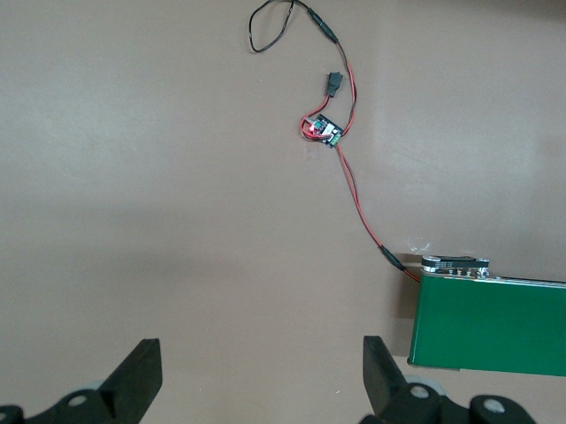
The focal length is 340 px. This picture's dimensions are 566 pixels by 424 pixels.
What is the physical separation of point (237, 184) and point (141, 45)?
26.8 cm

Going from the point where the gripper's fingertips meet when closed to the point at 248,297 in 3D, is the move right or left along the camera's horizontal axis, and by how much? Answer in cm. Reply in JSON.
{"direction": "left", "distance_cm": 5.6}

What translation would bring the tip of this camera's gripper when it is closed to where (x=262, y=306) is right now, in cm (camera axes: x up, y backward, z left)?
(-9.8, -43.9, 3.1)

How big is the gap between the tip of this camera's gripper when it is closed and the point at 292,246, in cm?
42.7

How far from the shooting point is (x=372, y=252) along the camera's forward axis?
595 millimetres

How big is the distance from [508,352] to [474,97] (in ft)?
1.379

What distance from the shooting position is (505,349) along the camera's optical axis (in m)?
0.546

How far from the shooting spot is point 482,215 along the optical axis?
59.0 centimetres

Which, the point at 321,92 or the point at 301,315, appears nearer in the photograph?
the point at 321,92

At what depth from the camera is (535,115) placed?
57.0 cm

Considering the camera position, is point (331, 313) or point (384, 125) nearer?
point (384, 125)

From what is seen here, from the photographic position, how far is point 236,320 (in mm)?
605

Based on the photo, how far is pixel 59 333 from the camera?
0.600 meters

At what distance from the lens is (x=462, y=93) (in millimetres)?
563

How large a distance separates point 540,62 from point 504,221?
267mm

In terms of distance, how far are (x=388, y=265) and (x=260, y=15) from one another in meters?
0.466

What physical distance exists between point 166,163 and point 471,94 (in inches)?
20.45

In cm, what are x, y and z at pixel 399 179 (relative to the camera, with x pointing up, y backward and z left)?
(6.1, -58.0, -19.2)

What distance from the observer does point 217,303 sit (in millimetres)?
601

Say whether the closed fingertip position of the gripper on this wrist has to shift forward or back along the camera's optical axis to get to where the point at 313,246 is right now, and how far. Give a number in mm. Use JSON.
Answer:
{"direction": "forward", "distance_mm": 427}

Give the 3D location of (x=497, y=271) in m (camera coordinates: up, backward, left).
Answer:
(-0.099, -0.603, -0.376)

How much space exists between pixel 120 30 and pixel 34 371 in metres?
0.607

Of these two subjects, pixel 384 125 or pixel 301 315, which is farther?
pixel 301 315

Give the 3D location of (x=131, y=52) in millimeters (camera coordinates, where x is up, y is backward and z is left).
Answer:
(262, -545, 248)

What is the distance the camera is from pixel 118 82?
55.0 centimetres
